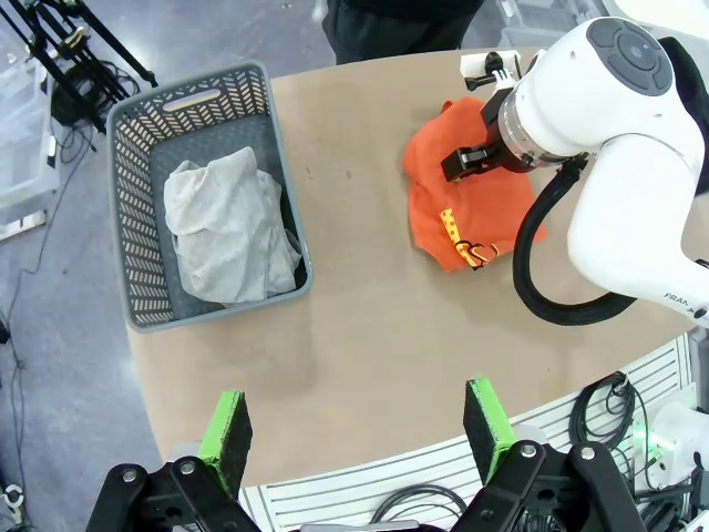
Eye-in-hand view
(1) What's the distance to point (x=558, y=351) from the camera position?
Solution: It's about 55.2 cm away.
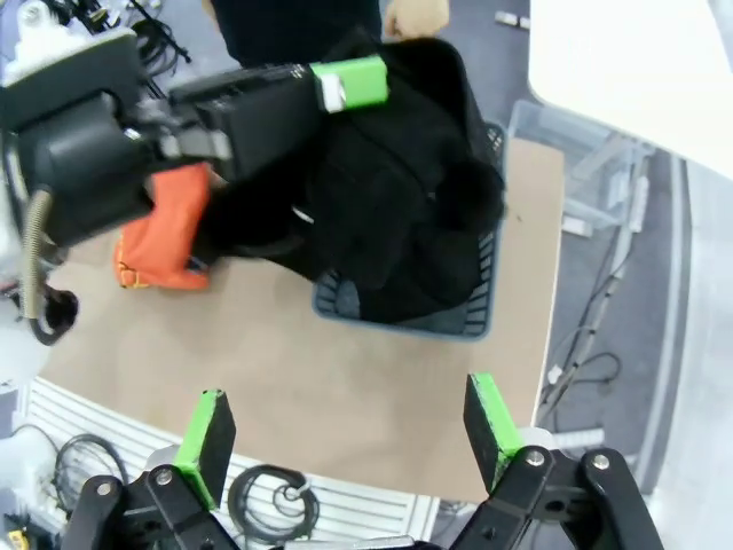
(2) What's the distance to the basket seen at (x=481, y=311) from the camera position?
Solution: It's about 52.4 cm away.
